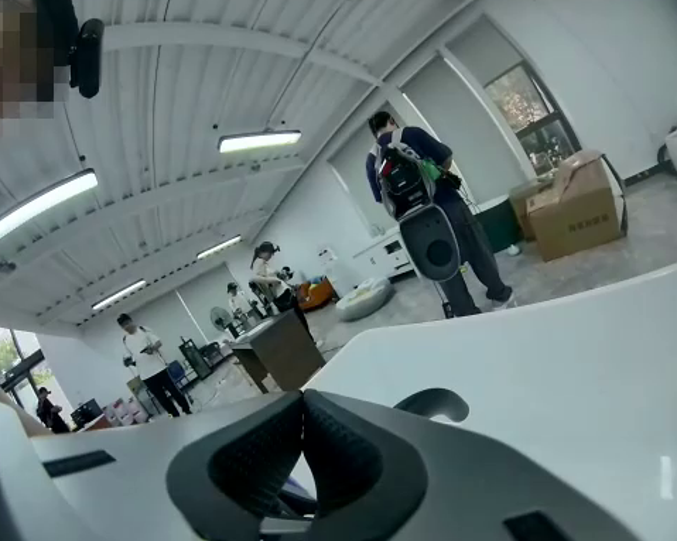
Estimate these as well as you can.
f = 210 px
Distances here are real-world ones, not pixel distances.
Q: Checking: how far is the spot at pixel (x=265, y=236) from the spot at pixel (x=173, y=267)? Answer in a sentence.
A: As the crow flies, the spot at pixel (x=265, y=236) to the spot at pixel (x=173, y=267) is 232 centimetres.
Q: Checking: how far is the spot at pixel (x=387, y=314) from the spot at pixel (x=192, y=120)? Answer in a sentence.
A: As the crow flies, the spot at pixel (x=387, y=314) to the spot at pixel (x=192, y=120) is 293 centimetres.
Q: Checking: how far is the spot at pixel (x=139, y=146) from the spot at pixel (x=198, y=288)? Answer in a sentence.
A: As the crow flies, the spot at pixel (x=139, y=146) to the spot at pixel (x=198, y=288) is 339 centimetres.
Q: How much extra depth does the spot at pixel (x=387, y=314) have over the spot at pixel (x=139, y=146)? Answer in a sentence.
A: The range offset of the spot at pixel (x=387, y=314) beyond the spot at pixel (x=139, y=146) is 111 centimetres.
